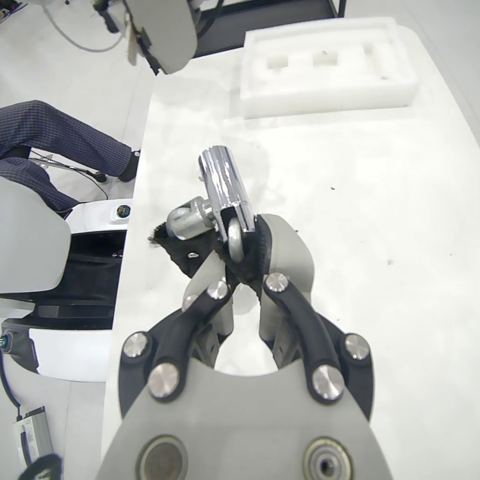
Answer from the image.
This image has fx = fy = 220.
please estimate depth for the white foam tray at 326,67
379 millimetres.
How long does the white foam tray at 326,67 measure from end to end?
297 millimetres.
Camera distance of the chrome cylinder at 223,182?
96 millimetres.
